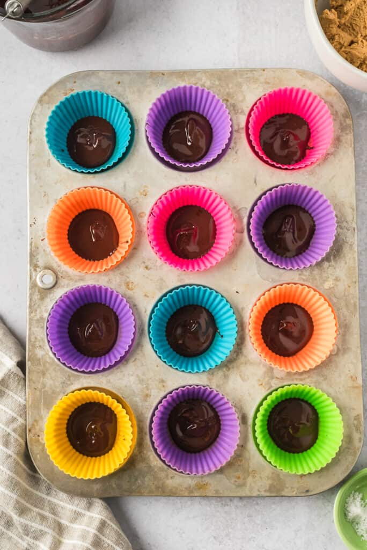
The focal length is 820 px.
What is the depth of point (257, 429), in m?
0.647
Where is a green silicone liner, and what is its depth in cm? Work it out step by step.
Pixel: (323, 438)
Edge pixels: (271, 463), (331, 399)
Span in the image = √((331 − 271)² + (463 − 399)²) = 88 px
True span ≈ 6.9 cm
Depth = focal length × true span / span in the image = 820 × 6.9 / 88 = 64.3 cm
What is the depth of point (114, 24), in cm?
69.8
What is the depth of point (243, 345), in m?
0.660
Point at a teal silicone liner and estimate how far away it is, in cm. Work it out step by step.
Pixel: (215, 310)
Edge pixels: (152, 312), (234, 342)
Span in the image = √((234 − 152)² + (342 − 312)²) = 87 px
True span ≈ 7.0 cm
Depth = focal length × true span / span in the image = 820 × 7.0 / 87 = 66.0 cm
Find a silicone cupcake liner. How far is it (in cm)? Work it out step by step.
Pixel: (64, 319)
Edge pixels: (48, 340), (132, 314)
Span in the image = √((132 − 48)² + (340 − 314)²) = 88 px
True span ≈ 7.1 cm
Depth = focal length × true span / span in the image = 820 × 7.1 / 88 = 66.2 cm
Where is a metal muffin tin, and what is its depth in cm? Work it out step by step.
Pixel: (221, 276)
Edge pixels: (185, 72), (205, 494)
Span in the image = √((205 − 185)² + (494 − 72)²) = 422 px
True span ≈ 33.9 cm
Depth = focal length × true span / span in the image = 820 × 33.9 / 422 = 65.9 cm
